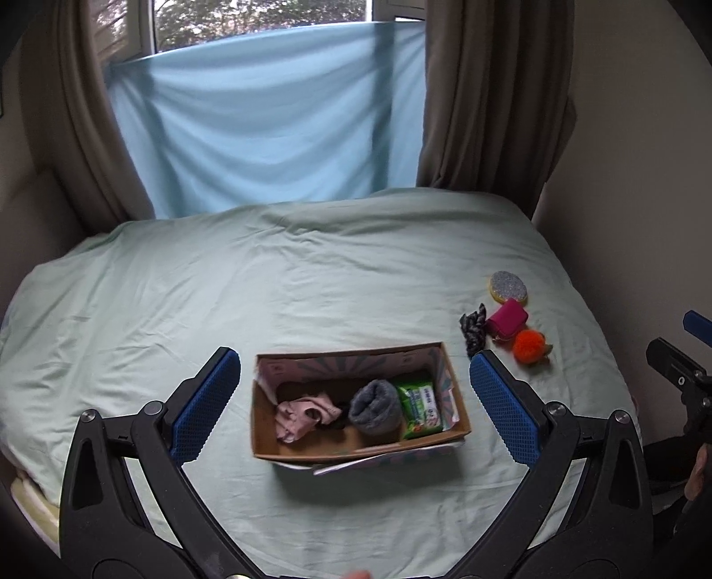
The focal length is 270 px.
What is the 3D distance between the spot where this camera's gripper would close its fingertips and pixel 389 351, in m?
0.321

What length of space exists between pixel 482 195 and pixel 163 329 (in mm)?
1034

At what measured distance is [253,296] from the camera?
2.020 feet

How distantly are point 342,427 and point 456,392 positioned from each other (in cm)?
19.1

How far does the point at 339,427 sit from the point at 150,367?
0.445 meters

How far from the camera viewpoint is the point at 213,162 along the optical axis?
0.928 m

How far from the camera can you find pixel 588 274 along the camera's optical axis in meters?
0.700

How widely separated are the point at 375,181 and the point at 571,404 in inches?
40.90

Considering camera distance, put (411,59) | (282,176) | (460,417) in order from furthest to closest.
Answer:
(282,176)
(411,59)
(460,417)

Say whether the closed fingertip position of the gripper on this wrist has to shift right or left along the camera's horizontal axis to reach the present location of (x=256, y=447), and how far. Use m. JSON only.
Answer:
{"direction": "left", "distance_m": 0.141}

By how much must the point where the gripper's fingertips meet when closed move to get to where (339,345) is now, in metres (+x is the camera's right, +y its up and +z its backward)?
(-0.033, -0.107, -0.404)

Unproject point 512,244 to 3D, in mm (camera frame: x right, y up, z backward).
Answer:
(474, 89, -734)

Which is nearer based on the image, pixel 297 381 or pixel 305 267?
pixel 297 381

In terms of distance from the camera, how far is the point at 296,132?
2.967 feet

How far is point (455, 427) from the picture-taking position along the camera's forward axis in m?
0.362

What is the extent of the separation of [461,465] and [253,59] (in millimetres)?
1232

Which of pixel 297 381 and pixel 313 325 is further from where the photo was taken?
pixel 313 325

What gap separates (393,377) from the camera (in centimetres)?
47.9

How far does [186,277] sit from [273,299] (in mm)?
286

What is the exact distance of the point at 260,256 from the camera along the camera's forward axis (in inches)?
27.85

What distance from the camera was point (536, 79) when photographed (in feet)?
2.052

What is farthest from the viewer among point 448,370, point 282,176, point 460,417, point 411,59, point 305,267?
point 282,176

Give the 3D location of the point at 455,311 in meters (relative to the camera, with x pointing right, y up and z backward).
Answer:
(0.224, -0.083, -0.588)

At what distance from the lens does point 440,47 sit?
562 millimetres

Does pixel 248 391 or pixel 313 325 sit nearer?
pixel 248 391

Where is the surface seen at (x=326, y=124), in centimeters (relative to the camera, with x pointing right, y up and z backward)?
(-11.1, 54.8, -90.0)

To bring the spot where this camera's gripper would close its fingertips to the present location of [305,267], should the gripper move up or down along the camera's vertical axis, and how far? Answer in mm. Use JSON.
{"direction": "up", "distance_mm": 51}
